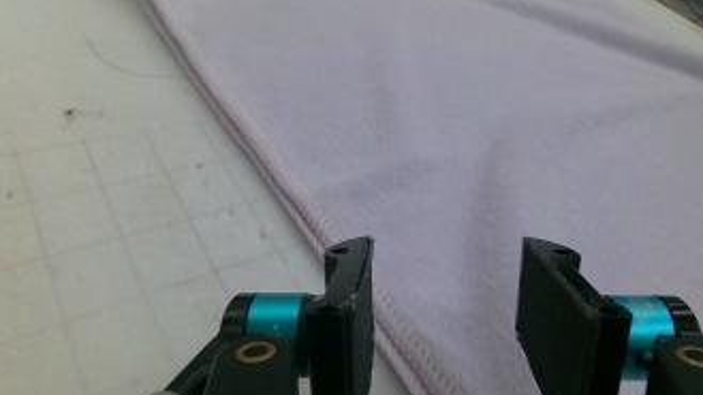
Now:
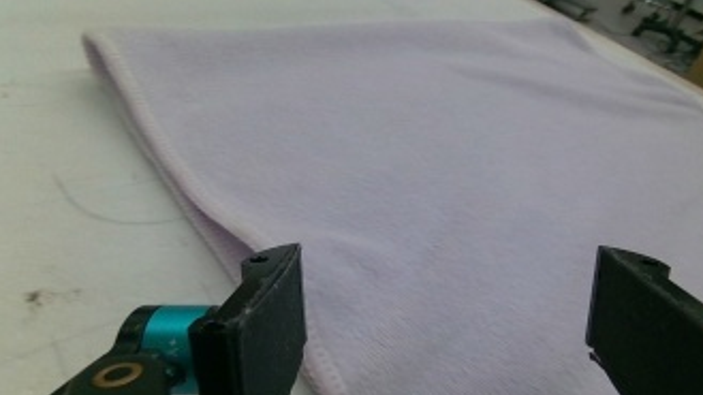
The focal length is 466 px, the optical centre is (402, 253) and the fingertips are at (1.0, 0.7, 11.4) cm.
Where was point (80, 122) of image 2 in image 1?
[107, 3]
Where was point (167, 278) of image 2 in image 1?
[170, 112]
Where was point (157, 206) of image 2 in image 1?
[164, 65]
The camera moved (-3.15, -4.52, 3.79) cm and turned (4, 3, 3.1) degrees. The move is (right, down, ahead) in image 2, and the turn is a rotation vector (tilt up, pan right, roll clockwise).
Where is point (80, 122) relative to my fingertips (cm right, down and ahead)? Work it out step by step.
In image 1: (107, 3)
Lens distortion: small
Without the rotation = (107, 3) rotated by (-4, -3, -3.1) degrees = (70, 52)
Parallax in y = 52 − 122 = -70 px
Pixels from centre = 52 − 253 = -201 px
Depth = (focal length × move down − pixels from centre × move ahead) ÷ parallax = (466 × (-4.52) − (-201) × 3.79) ÷ (-70) = (-2106.32 − (-761.79)) ÷ (-70) = -1344.53 ÷ (-70) = 19.2 cm
Right of the camera ≈ -13.4 cm
Down from the camera ≈ -5.5 cm
Offset = (right, down, depth) − fingertips = (-13.4, -5.5, 19.2) − (1.0, 0.7, 11.4) = (-14.4, -6.2, 7.8) cm
If I closed now, would that point be between the fingertips? no
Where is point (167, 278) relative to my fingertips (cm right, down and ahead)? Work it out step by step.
In image 1: (170, 112)
Lens distortion: small
Without the rotation = (170, 112) rotated by (-4, -3, -3.1) degrees = (137, 157)
Parallax in y = 157 − 278 = -121 px
Pixels from centre = 157 − 253 = -96 px
Depth = (focal length × move down − pixels from centre × move ahead) ÷ parallax = (466 × (-4.52) − (-96) × 3.79) ÷ (-121) = (-2106.32 − (-363.84)) ÷ (-121) = -1742.48 ÷ (-121) = 14.4 cm
Right of the camera = (x − centre x) × depth ÷ focal length = (167 − 402) × 14.4 ÷ 466 = -7.3 cm
Down from the camera = (y − centre y) × depth ÷ focal length = (278 − 253) × 14.4 ÷ 466 = 0.8 cm
Offset = (right, down, depth) − fingertips = (-7.3, 0.8, 14.4) − (1.0, 0.7, 11.4) = (-8.3, 0.1, 3.0) cm
If I closed now, would that point be between the fingertips? no
